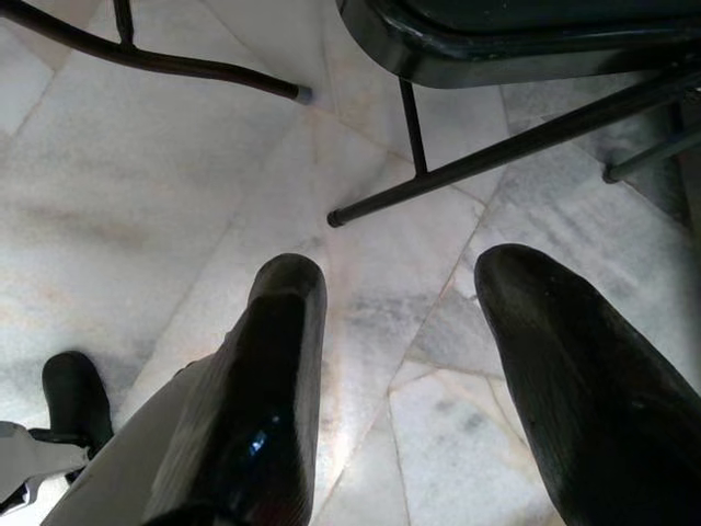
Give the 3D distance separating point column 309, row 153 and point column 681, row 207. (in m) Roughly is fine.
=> roughly 0.59 metres
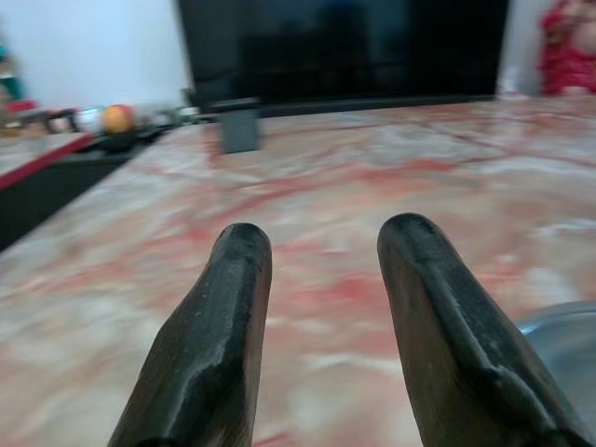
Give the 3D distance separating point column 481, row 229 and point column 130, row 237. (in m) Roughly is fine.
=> roughly 0.34 metres
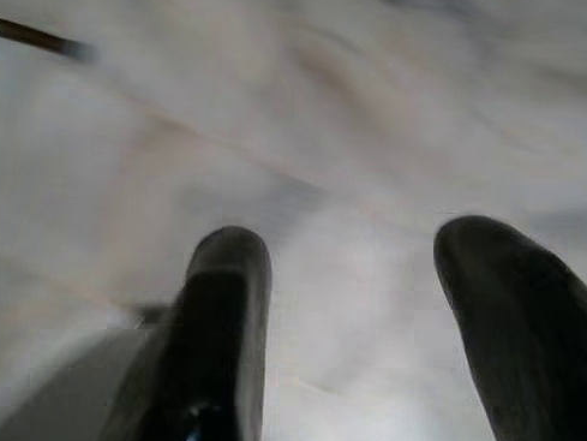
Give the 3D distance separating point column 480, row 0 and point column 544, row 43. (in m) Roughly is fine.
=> roughly 0.12 metres
